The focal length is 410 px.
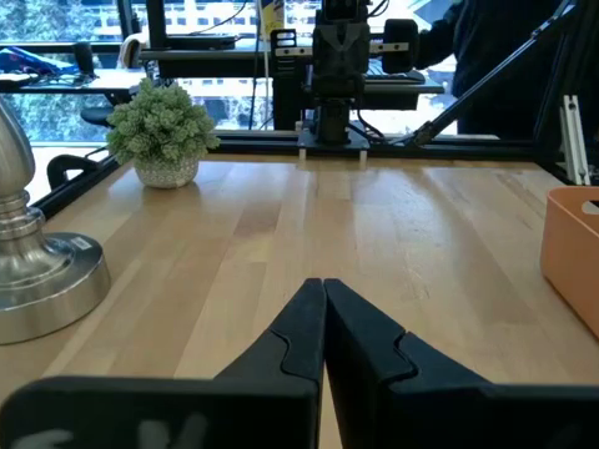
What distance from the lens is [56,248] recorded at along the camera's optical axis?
13.78 inches

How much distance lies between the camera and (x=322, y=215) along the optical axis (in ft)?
1.694

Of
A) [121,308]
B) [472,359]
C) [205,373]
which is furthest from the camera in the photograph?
[121,308]

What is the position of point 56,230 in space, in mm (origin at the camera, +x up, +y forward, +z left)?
(-7, 465, 291)

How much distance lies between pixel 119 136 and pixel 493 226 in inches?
18.99

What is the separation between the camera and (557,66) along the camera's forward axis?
669 millimetres

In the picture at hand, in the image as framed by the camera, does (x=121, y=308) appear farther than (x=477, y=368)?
Yes

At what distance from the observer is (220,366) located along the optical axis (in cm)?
28.8

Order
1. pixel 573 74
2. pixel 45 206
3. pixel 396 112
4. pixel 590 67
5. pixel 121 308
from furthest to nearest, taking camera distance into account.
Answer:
pixel 396 112 → pixel 590 67 → pixel 573 74 → pixel 45 206 → pixel 121 308

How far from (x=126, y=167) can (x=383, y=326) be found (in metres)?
0.674

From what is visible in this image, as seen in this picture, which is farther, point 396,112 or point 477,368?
point 396,112

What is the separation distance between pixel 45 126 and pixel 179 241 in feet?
9.554

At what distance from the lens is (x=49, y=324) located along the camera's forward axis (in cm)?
30.7

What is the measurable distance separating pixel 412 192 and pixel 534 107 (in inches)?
16.29

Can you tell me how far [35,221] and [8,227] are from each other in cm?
2.1

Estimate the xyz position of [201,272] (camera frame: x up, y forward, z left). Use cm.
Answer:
(-4.8, 39.5, 9.7)

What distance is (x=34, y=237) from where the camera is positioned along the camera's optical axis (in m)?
0.324

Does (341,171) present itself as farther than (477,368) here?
Yes

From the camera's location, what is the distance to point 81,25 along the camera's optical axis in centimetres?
255.7

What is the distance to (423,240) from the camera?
464mm

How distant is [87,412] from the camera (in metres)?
0.034

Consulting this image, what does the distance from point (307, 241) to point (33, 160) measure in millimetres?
274

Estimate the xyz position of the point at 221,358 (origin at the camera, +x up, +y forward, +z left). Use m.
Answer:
(-0.099, 0.294, 0.058)
